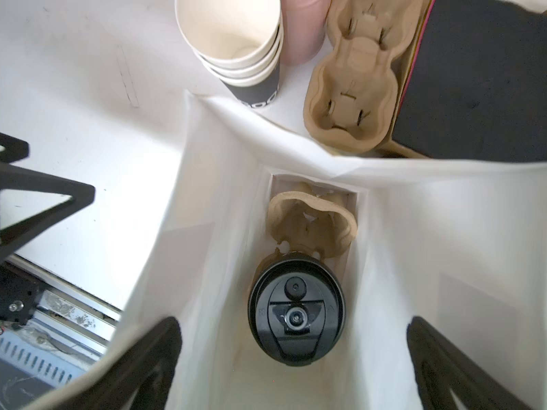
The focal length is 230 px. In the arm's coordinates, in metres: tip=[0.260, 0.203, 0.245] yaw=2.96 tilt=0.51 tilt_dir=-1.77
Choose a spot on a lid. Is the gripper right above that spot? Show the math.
Lid: at (297, 312)
Spot straight below the gripper: (291, 277)
Error right in the image ~ 0.004 m
Error up in the image ~ -0.024 m
Image right, in the arm's axes = (cos(yaw), sin(yaw)) = (cos(2.96), sin(2.96)) = (-0.984, 0.181)
Image up, in the arm's axes = (-sin(yaw), cos(yaw)) = (-0.181, -0.984)
Move = error right * image right + error up * image up = 0.004 * (-0.984, 0.181) + (-0.024) * (-0.181, -0.984) = (0.000, 0.024) m
New position = tip + move = (0.260, 0.203) + (0.000, 0.024) = (0.260, 0.227) m
Length of the move = sqrt(0.000**2 + 0.024**2) = 0.024 m
Lined up (within 0.02 m)? 0.024 >= 0.02, so no
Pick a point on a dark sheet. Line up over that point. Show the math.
Dark sheet: at (490, 81)
Spot straight below the gripper: (291, 277)
Error right in the image ~ 0.245 m
Error up in the image ~ 0.200 m
Image right, in the arm's axes = (cos(yaw), sin(yaw)) = (cos(2.96), sin(2.96)) = (-0.984, 0.181)
Image up, in the arm's axes = (-sin(yaw), cos(yaw)) = (-0.181, -0.984)
Move = error right * image right + error up * image up = 0.245 * (-0.984, 0.181) + 0.200 * (-0.181, -0.984) = (-0.277, -0.152) m
New position = tip + move = (0.260, 0.203) + (-0.277, -0.152) = (-0.017, 0.051) m
Length of the move = sqrt((-0.277)**2 + (-0.152)**2) = 0.316 m
Lined up before the move (within 0.02 m)? 0.316 >= 0.02, so no
